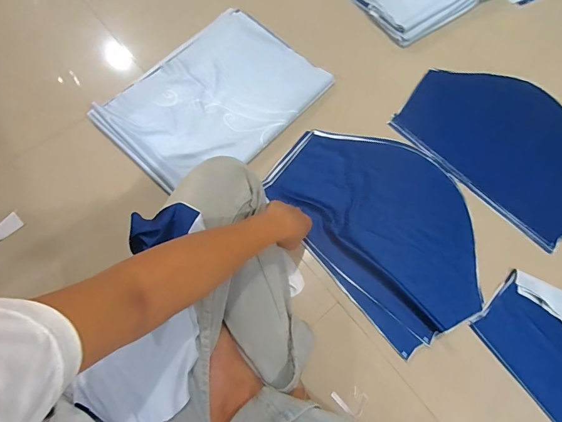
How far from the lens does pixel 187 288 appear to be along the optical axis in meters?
0.378

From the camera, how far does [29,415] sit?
23.3 centimetres

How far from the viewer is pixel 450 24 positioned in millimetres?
843

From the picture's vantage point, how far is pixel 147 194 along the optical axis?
72.6 centimetres

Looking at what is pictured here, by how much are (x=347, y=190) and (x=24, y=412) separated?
0.562 meters

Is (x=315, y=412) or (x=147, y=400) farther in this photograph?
(x=315, y=412)

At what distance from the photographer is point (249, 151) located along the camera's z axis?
0.705 meters

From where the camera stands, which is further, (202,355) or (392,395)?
(392,395)

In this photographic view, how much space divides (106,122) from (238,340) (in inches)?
19.59

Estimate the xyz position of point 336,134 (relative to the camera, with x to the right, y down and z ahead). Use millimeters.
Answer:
(113, -156, 736)

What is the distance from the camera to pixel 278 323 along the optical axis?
0.534 m

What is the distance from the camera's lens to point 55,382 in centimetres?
24.8

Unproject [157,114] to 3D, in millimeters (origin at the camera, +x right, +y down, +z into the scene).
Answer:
(-249, -194, 736)

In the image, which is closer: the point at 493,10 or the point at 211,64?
the point at 211,64

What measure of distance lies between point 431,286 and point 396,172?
224mm

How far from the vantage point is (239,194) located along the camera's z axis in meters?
0.534

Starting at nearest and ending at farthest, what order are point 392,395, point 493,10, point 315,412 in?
point 315,412
point 392,395
point 493,10

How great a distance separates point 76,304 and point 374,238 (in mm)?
506

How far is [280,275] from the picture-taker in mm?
584

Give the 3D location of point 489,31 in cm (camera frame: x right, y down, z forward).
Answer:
(48.8, -41.9, 84.1)

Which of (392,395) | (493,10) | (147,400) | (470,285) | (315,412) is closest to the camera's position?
(147,400)

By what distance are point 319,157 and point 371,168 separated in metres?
0.104

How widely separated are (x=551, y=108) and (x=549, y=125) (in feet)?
0.146
